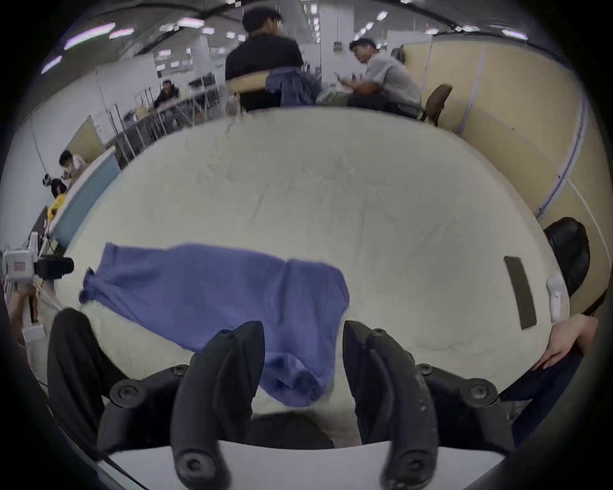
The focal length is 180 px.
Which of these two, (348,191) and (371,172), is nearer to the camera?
(348,191)

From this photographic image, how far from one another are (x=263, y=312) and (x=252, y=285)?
37 millimetres

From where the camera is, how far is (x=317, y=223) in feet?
0.971

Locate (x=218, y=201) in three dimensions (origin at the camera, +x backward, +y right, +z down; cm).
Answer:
(-34.7, -18.5, -9.3)

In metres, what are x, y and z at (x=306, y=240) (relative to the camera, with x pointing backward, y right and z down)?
(-0.276, 0.000, -0.008)

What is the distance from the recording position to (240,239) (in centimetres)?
28.5

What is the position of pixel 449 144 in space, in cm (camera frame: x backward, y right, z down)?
(-56.2, 64.4, -45.4)

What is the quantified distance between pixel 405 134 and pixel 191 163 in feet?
2.635

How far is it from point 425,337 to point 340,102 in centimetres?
201.2

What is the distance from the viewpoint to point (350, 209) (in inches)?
12.27

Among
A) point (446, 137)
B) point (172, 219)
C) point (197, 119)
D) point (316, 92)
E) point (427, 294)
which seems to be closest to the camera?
point (427, 294)

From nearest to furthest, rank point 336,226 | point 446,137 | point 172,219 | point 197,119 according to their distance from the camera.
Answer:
point 336,226 < point 172,219 < point 446,137 < point 197,119

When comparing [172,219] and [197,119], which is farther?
[197,119]

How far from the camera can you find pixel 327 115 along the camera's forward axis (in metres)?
0.694

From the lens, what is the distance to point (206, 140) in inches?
24.10

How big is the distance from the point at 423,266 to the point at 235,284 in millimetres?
267

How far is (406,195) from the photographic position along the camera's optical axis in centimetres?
33.4

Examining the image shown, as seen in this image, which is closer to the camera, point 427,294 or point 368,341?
point 368,341

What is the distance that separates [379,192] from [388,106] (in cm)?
116.7

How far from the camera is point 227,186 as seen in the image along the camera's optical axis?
377 millimetres

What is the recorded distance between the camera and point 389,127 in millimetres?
612

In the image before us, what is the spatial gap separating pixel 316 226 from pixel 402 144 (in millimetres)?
481

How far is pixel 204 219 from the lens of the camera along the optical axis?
318mm
